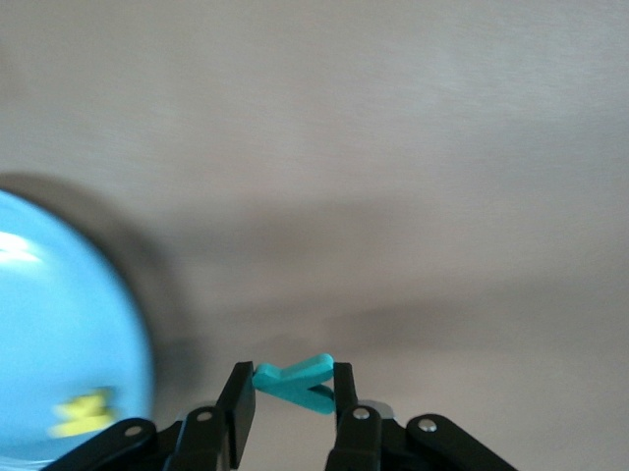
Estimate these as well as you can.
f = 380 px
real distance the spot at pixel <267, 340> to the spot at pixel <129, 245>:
0.090 metres
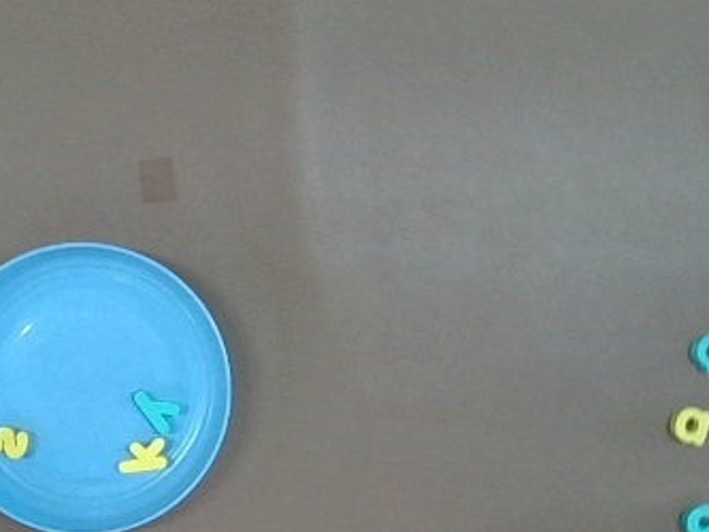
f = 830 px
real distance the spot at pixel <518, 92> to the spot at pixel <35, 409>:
0.404 metres
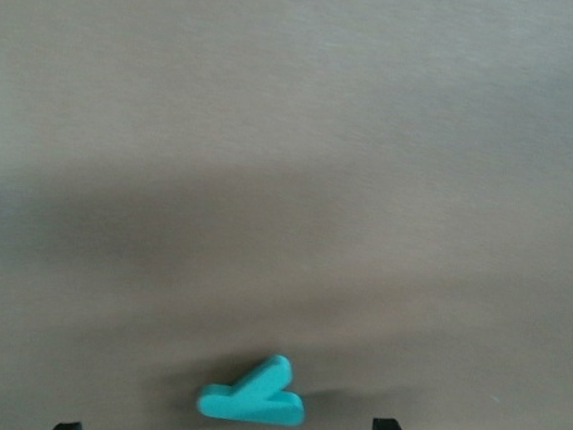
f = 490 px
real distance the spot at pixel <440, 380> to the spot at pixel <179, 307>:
0.095 metres
